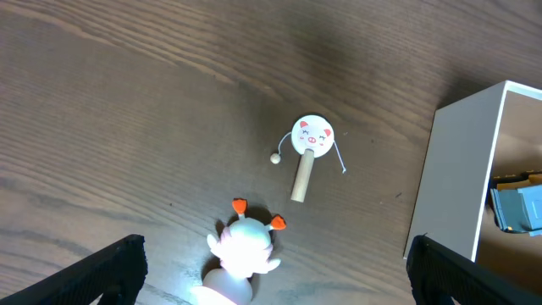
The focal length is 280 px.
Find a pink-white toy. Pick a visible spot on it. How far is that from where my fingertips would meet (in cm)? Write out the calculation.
Where the fingertips would meet: pixel (270, 250), depth: about 9.5 cm
Pink-white toy: pixel (243, 246), depth: about 26.8 cm
Forward = object depth - fingertip depth = 26.8 - 9.5 = 17.3 cm
Right of the fingertips: about -2.8 cm
Down from the fingertips: about 5.8 cm
Distance = sqrt(forward^2 + right^2 + down^2) = sqrt(17.3^2 + (-2.8)^2 + 5.8^2) = 18.5 cm
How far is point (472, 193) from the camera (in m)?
0.24
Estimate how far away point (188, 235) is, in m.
0.31
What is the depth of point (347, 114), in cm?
33.8
